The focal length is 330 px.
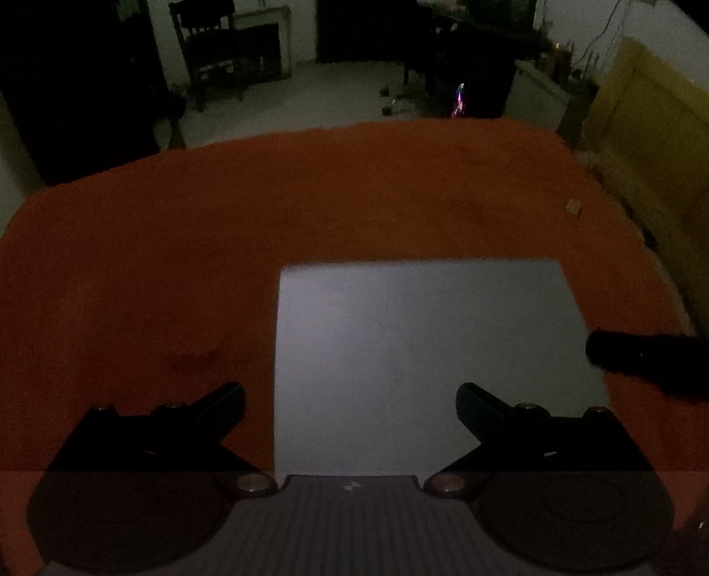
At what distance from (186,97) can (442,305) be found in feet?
9.428

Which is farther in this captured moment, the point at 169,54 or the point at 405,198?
the point at 169,54

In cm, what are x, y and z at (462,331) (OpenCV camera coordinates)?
(12.6, 2.5, 35.3)

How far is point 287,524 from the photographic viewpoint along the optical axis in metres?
0.048

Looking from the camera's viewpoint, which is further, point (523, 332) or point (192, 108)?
point (192, 108)

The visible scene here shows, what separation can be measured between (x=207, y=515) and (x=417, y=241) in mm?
581

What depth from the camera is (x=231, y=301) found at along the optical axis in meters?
0.514

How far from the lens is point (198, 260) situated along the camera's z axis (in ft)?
1.843

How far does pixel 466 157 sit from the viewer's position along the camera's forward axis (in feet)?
2.446

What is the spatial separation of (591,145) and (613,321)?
71.6cm

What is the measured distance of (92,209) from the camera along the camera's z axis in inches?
26.00

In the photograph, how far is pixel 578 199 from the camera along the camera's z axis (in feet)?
2.257

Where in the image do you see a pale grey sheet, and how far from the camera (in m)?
(421,355), 0.343 m

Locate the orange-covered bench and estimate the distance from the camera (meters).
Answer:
[155,266], 0.554 meters

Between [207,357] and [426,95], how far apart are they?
2130mm

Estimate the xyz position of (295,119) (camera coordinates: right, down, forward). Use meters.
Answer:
(-0.338, -1.186, 1.801)

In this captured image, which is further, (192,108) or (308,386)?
(192,108)

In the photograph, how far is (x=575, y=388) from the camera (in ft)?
1.005

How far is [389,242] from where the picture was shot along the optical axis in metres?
0.583
